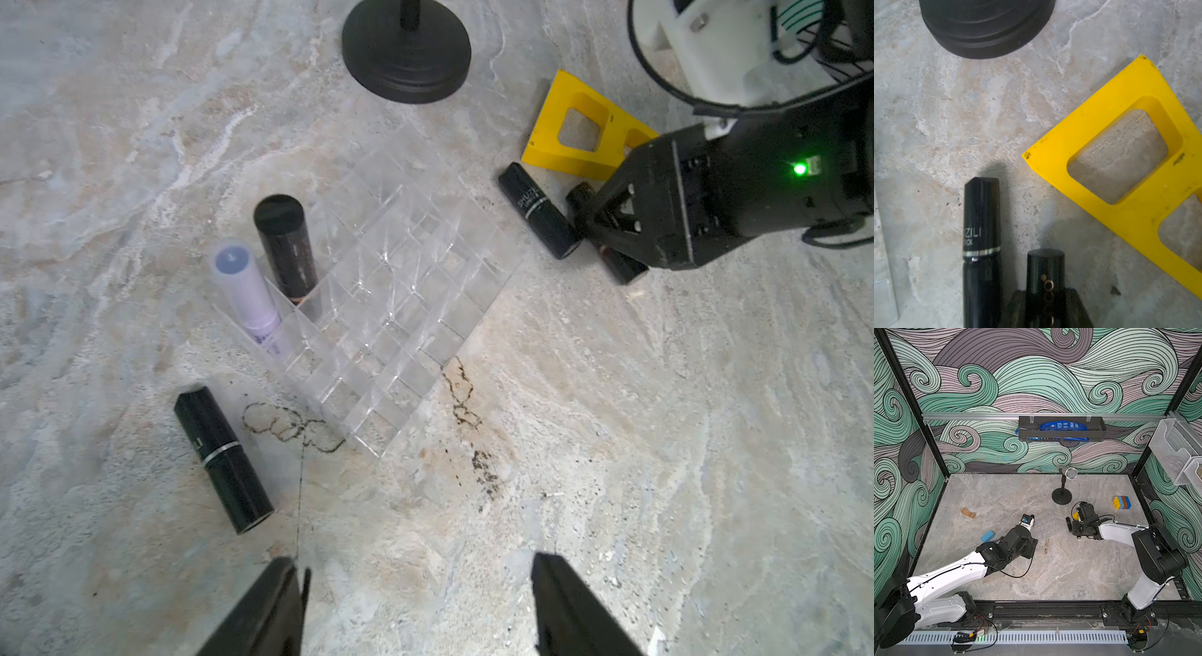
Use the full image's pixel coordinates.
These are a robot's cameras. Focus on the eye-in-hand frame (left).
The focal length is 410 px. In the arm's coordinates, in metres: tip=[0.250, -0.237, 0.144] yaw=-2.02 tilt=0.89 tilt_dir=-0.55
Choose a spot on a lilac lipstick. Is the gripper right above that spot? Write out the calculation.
Lilac lipstick: pixel (246, 291)
Going straight down, the gripper lands at: (385, 553)
Gap right in the picture ≈ -0.064 m
Gap up in the picture ≈ 0.092 m
Picture right, in the arm's axes = (cos(yaw), sin(yaw)) = (cos(-2.02), sin(-2.02)) = (-0.434, -0.901)
Picture up, in the arm's axes = (-sin(yaw), cos(yaw)) = (0.901, -0.434)
Move = gap right · picture right + gap up · picture up = -0.064 · (-0.434, -0.901) + 0.092 · (0.901, -0.434) = (0.111, 0.018) m
New position = tip + move = (0.250, -0.237) + (0.111, 0.018) = (0.361, -0.219) m
Distance to move = √(0.111² + 0.018²) = 0.112 m
Lined up (within 0.02 m)? 0.112 ≥ 0.02, so no
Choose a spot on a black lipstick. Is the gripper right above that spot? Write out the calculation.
Black lipstick: pixel (283, 243)
Going straight down, the gripper lands at: (385, 553)
Gap right in the picture ≈ -0.052 m
Gap up in the picture ≈ 0.113 m
Picture right, in the arm's axes = (cos(yaw), sin(yaw)) = (cos(-2.02), sin(-2.02)) = (-0.434, -0.901)
Picture up, in the arm's axes = (-sin(yaw), cos(yaw)) = (0.901, -0.434)
Move = gap right · picture right + gap up · picture up = -0.052 · (-0.434, -0.901) + 0.113 · (0.901, -0.434) = (0.124, -0.002) m
New position = tip + move = (0.250, -0.237) + (0.124, -0.002) = (0.374, -0.239) m
Distance to move = √(0.124² + (-0.002)²) = 0.124 m
Lined up (within 0.02 m)? 0.124 ≥ 0.02, so no
